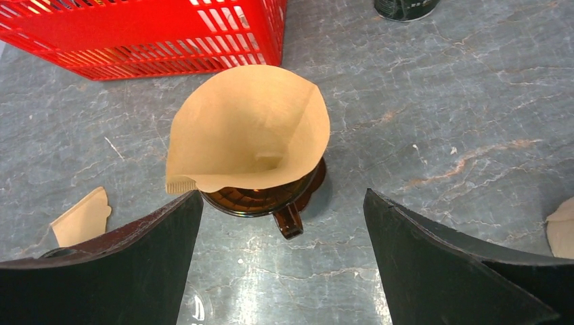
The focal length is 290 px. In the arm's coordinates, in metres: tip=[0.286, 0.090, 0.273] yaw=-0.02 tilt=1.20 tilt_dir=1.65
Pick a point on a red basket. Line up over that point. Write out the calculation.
Red basket: pixel (110, 40)
Going straight down, the gripper lands at: (330, 232)
Gap right in the picture ≈ -0.280 m
Gap up in the picture ≈ 0.258 m
Picture right, in the arm's axes = (cos(yaw), sin(yaw)) = (cos(-0.02), sin(-0.02)) = (1.000, -0.020)
Picture up, in the arm's axes = (-sin(yaw), cos(yaw)) = (0.020, 1.000)
Move = gap right × picture right + gap up × picture up = -0.280 × (1.000, -0.020) + 0.258 × (0.020, 1.000) = (-0.275, 0.264) m
New position = tip + move = (0.286, 0.090) + (-0.275, 0.264) = (0.011, 0.354) m
Distance to move = √((-0.275)² + 0.264²) = 0.381 m
Lined up to begin with (within 0.02 m)? 0.381 ≥ 0.02, so no
